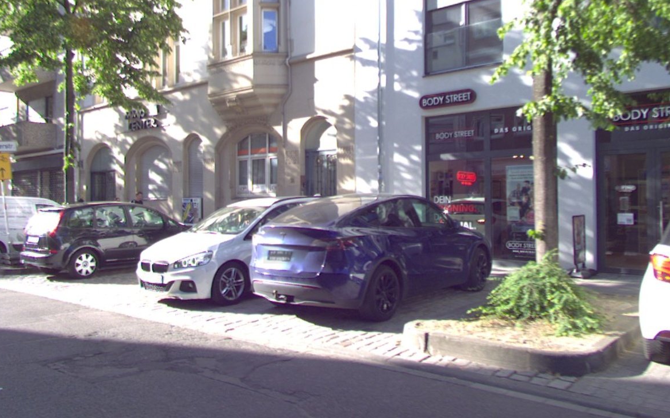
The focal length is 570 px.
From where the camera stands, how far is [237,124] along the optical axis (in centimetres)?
1749

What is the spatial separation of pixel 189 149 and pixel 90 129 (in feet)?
21.5

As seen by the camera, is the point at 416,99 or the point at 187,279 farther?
the point at 416,99

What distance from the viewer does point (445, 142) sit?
44.1 ft

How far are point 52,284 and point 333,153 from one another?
758 centimetres

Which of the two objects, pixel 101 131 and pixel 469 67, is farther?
pixel 101 131

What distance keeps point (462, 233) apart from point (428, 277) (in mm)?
1323

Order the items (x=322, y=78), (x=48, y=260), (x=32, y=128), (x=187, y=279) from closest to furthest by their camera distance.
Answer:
(x=187, y=279)
(x=48, y=260)
(x=322, y=78)
(x=32, y=128)

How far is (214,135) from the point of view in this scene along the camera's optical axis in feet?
59.9

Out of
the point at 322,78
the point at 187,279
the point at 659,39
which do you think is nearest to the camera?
the point at 659,39

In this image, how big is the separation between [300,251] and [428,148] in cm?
750

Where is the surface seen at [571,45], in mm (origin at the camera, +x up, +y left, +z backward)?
(1815, -2688, -6628)

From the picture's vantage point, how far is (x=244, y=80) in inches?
644

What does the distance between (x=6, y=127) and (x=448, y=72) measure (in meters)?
24.9

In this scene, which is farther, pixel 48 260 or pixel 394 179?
pixel 394 179

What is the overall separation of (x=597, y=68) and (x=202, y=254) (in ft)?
18.5

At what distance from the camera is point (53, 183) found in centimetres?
2509

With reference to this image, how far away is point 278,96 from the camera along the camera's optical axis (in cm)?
1627

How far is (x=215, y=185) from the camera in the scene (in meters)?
18.4

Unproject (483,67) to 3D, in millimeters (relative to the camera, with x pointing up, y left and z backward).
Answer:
(3029, -3255, -12707)

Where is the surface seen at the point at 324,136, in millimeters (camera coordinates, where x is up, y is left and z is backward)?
(1932, 315, -15691)

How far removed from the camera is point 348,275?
679 centimetres

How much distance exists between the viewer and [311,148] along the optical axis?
1644 cm
